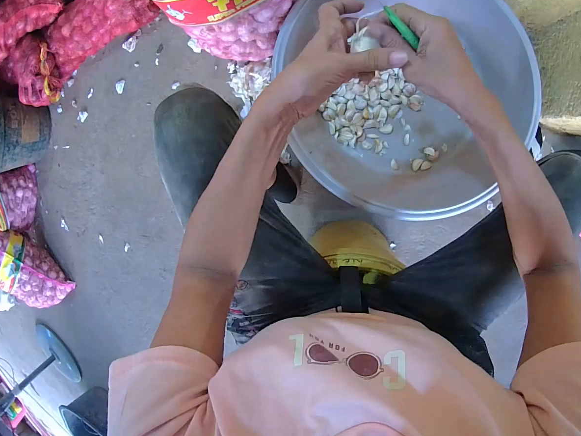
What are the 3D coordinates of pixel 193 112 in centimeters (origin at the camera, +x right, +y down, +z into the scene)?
(-11.5, -11.9, 32.5)

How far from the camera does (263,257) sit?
39.7cm

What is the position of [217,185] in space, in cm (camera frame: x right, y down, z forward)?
(-7.3, -3.1, 29.4)

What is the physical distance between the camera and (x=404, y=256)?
0.803 meters

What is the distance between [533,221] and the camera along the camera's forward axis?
232mm

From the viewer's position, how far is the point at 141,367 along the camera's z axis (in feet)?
0.660

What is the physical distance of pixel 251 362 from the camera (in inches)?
8.31

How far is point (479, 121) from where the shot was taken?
0.747 ft

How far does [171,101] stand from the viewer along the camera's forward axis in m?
0.322

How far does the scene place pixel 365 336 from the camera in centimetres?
24.4

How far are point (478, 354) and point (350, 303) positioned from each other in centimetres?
22.3

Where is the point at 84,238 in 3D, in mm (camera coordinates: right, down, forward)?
(-818, 98, 994)

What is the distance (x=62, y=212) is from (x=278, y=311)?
1087mm

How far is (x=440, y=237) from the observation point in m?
0.780

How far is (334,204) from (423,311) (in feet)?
1.427

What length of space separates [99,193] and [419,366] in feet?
3.547

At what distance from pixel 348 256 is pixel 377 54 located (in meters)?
0.360

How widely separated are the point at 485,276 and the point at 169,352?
14.71 inches
